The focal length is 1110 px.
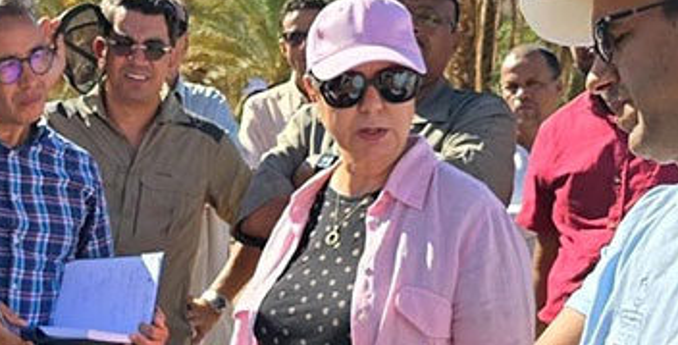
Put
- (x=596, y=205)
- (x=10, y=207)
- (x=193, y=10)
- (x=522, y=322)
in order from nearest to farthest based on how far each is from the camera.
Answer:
(x=522, y=322), (x=10, y=207), (x=596, y=205), (x=193, y=10)

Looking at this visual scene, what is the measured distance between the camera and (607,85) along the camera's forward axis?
205 centimetres

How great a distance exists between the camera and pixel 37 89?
3.30 m

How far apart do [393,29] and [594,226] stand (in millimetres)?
1235

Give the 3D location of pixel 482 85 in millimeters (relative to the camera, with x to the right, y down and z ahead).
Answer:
(2087, -1267, 16418)

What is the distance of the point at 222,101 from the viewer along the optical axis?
530 centimetres

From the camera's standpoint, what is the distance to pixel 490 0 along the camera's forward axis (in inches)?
649

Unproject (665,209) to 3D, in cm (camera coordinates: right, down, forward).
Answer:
(54, 6, 189)

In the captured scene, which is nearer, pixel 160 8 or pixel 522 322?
pixel 522 322

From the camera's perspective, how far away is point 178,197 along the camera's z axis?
4064 millimetres

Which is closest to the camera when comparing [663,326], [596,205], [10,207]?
[663,326]

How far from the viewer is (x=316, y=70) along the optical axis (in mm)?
3009

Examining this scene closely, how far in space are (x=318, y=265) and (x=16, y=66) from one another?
112 cm

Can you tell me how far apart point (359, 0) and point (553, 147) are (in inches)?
52.4

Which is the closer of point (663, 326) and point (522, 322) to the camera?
point (663, 326)

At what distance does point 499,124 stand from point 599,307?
176cm

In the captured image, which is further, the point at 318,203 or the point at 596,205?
the point at 596,205

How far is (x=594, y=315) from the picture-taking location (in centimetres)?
194

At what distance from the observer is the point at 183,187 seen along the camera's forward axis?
4070 millimetres

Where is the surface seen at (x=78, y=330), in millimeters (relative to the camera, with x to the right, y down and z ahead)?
(-720, 436, 3008)

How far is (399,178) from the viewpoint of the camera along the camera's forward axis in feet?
9.28

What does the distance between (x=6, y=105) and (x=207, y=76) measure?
1692cm

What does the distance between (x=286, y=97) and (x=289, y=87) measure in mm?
61
